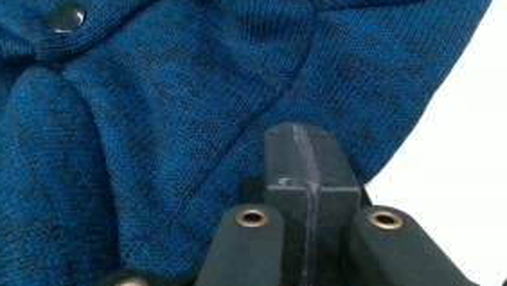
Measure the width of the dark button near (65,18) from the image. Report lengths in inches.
0.5 in
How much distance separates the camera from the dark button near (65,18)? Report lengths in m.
0.121 m
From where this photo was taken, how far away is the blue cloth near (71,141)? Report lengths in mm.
102 mm
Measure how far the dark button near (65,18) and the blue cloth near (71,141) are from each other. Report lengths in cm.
4.3 cm
